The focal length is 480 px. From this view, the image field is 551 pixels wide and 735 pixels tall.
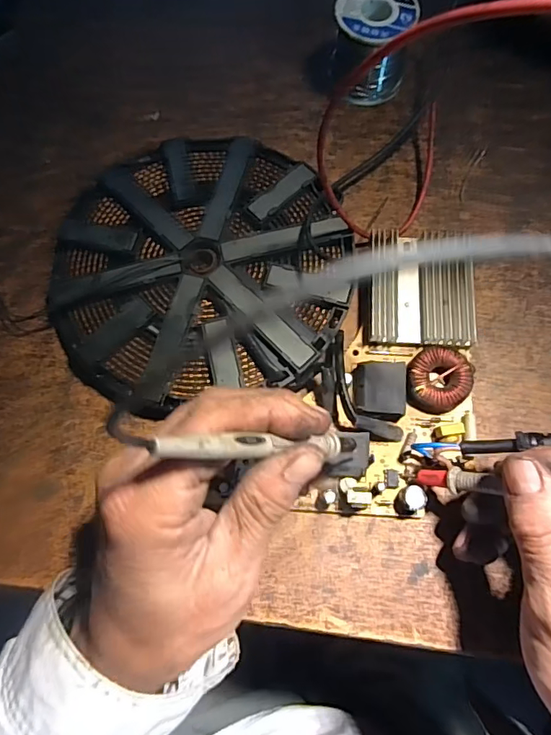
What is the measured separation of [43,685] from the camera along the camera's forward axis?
0.653ft

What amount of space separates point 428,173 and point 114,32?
247mm

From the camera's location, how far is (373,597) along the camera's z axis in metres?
0.253

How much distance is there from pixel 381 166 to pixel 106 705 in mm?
334

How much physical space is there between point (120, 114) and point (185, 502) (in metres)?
0.293

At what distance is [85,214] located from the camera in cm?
30.9

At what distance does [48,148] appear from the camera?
0.330 metres

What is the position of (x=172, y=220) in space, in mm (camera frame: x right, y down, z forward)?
(-64, -91, 300)

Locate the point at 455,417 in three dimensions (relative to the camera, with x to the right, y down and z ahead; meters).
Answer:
(0.102, 0.029, 0.273)

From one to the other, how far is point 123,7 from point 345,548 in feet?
1.316

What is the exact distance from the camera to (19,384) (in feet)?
0.959

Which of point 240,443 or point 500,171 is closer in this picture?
point 240,443

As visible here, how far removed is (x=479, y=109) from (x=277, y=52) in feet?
0.502

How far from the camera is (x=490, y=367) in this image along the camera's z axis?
0.287 m

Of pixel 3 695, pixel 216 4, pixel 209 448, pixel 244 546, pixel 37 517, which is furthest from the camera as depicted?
pixel 216 4

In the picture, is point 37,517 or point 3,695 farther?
point 37,517

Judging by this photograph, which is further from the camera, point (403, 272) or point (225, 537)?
point (403, 272)

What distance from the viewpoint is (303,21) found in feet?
1.197

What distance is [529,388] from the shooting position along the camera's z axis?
28.1 cm

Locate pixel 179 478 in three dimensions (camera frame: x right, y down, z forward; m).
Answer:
(-0.034, 0.039, 0.170)

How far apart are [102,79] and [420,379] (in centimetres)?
30.3

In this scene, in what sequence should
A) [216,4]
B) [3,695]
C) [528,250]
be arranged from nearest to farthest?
[3,695]
[528,250]
[216,4]

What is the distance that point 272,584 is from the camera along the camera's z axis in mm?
256
